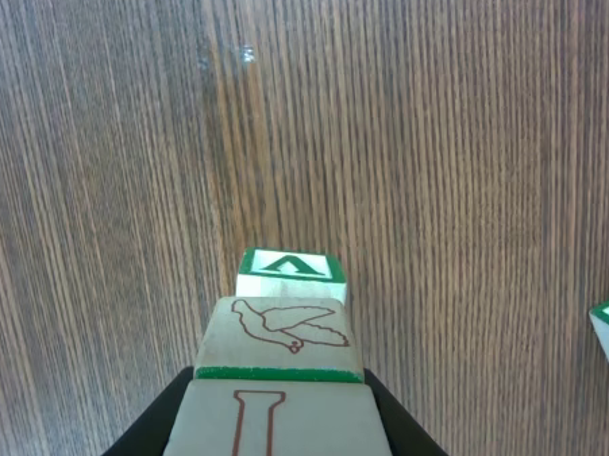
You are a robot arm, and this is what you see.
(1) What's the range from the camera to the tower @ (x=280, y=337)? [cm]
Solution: 8.7 cm.
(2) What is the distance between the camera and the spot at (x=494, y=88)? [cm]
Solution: 13.7 cm.
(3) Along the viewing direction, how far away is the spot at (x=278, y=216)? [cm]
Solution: 14.2 cm.
